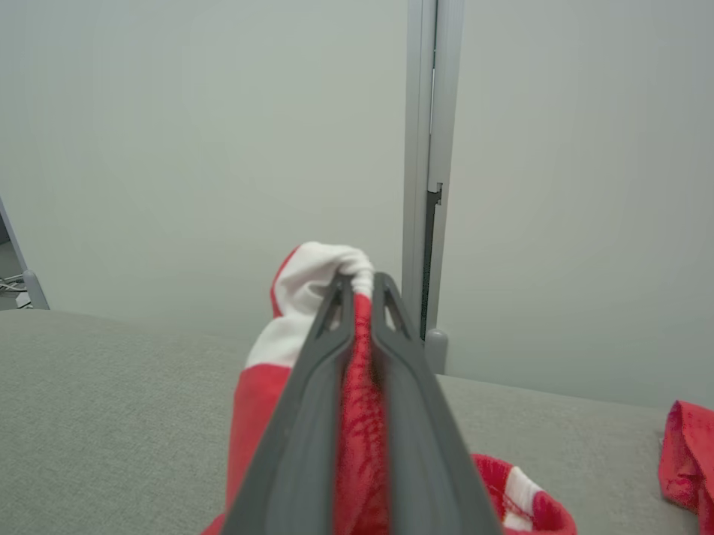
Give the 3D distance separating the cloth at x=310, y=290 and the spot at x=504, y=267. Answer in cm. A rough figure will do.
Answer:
52
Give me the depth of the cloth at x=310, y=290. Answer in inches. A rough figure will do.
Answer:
4
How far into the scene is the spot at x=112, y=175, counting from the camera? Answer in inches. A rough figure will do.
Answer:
29
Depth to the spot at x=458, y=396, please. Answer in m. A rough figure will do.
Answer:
0.35
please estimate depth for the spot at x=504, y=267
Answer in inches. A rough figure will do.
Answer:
22
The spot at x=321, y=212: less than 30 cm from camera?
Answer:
Nope
